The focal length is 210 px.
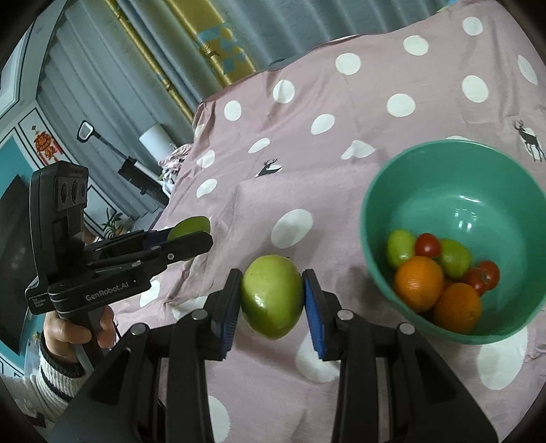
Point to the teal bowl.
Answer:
(477,164)

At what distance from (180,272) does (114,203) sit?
2457mm

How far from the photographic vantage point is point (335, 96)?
0.45 meters

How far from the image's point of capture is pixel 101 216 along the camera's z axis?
1.84m

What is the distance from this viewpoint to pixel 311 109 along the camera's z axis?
1.630 feet

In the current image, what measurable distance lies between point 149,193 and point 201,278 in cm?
135.0

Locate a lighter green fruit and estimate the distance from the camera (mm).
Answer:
(271, 299), 95 mm

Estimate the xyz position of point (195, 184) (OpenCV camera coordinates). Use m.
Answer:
(-0.245, -0.118, 0.610)

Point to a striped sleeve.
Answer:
(56,387)

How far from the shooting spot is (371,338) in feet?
0.20

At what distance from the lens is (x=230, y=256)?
1.095ft

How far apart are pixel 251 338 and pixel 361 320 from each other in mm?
183

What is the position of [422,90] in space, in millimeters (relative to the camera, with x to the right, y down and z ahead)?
(332, -298, 307)

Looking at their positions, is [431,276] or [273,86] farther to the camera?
[273,86]

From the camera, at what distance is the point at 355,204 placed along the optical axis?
25.0 centimetres

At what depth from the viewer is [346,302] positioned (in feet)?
0.58

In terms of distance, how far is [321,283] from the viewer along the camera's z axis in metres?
0.22

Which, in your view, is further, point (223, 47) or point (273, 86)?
point (223, 47)

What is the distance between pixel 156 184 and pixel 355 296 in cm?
154.5

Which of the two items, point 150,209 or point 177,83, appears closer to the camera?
point 177,83
